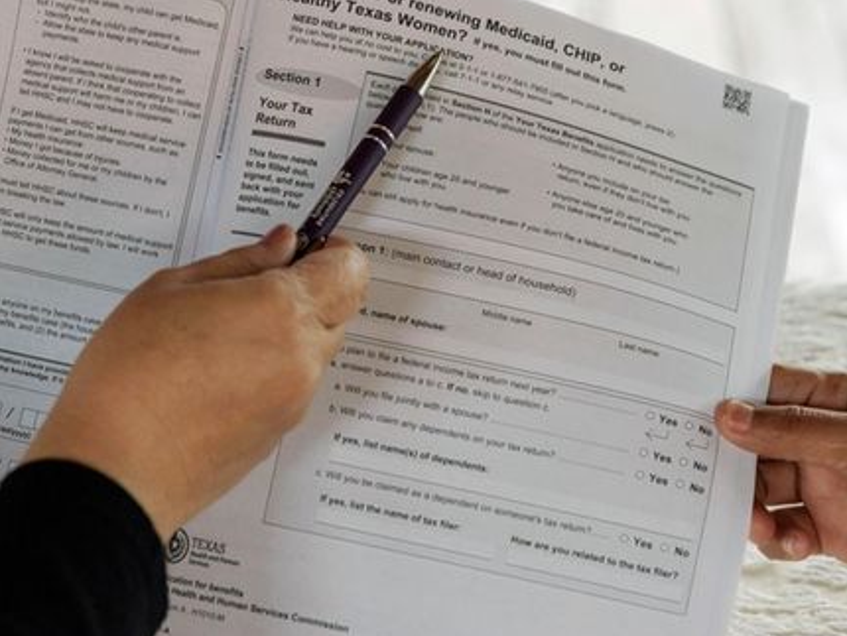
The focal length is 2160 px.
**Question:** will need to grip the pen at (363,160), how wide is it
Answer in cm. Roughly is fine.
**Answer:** 1 centimetre.

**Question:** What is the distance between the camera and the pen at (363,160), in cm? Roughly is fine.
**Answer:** 81 centimetres.

